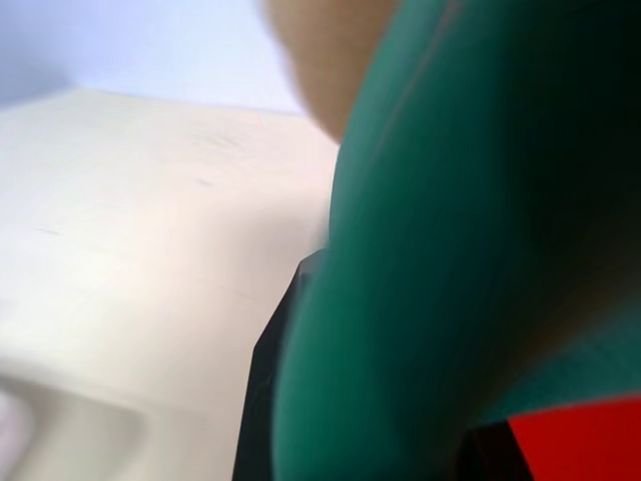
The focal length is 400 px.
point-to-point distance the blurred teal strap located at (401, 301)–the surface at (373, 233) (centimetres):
1.5
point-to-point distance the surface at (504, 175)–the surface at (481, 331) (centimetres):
2.8
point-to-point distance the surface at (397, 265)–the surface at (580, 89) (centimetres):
4.3
